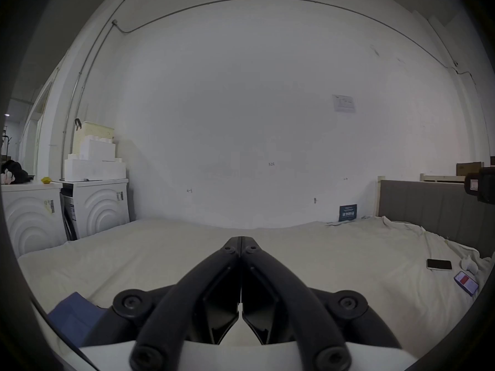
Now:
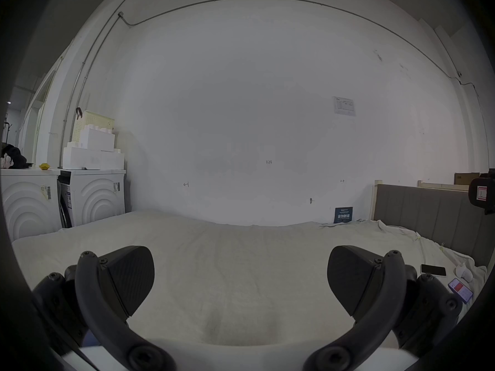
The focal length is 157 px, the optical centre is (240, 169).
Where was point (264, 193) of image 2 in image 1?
[267, 195]
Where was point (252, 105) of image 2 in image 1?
[251, 108]
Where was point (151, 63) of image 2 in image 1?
[148, 70]
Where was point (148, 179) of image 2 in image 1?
[150, 187]
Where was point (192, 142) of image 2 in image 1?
[193, 148]
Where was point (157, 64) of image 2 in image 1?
[153, 71]
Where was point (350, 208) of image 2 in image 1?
[354, 206]
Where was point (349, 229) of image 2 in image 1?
[355, 227]
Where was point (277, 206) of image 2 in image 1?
[281, 207]
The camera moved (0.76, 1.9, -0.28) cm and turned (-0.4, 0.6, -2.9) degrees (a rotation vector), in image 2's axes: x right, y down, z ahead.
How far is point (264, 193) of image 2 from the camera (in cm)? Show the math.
Same point in image 1: (267, 195)
Lens distortion: small
Without the rotation = (267, 195) rotated by (0.4, -0.6, 2.9) degrees = (264, 195)
Parallax in y = 195 - 193 = 2 px, too small to triangulate
Depth by eye ≈ 113.6 cm
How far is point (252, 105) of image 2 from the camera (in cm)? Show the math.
Same point in image 1: (251, 108)
Lens distortion: small
Without the rotation = (251, 108) rotated by (0.4, -0.6, 2.9) degrees = (252, 107)
Parallax in y = 107 - 105 = 2 px, too small to triangulate
Depth by eye ≈ 115.8 cm
